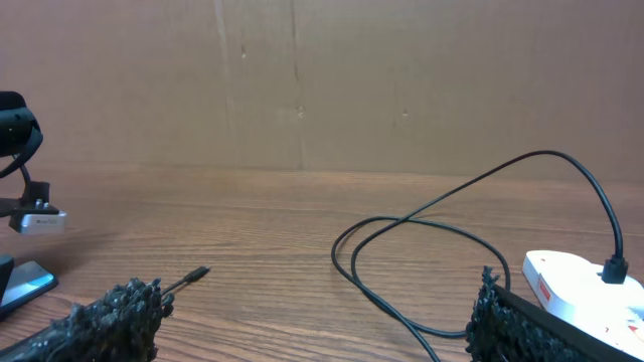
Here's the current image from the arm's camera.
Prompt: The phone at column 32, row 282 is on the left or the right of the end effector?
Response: Left.

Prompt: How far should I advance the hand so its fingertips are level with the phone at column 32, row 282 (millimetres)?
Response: Estimated 217 millimetres.

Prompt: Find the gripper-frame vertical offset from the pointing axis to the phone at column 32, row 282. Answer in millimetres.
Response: It's 193 millimetres down in the gripper's frame.

